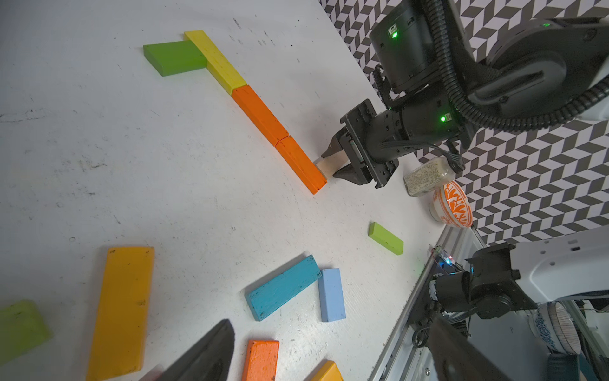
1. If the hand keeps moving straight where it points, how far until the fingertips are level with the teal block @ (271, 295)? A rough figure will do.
10 centimeters
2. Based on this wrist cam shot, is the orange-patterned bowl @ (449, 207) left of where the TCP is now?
no
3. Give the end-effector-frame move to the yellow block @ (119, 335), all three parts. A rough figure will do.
15 centimeters left, 7 centimeters down, 4 centimeters forward
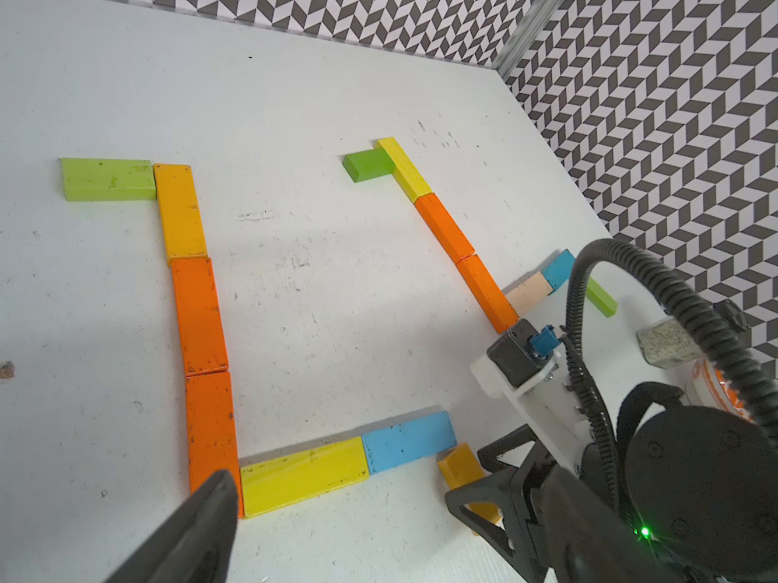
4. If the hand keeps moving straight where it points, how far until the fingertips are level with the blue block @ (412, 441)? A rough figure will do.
16 centimeters
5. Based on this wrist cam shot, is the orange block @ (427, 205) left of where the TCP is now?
no
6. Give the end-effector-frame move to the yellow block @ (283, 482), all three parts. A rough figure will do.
6 centimeters left, 16 centimeters down, 11 centimeters forward
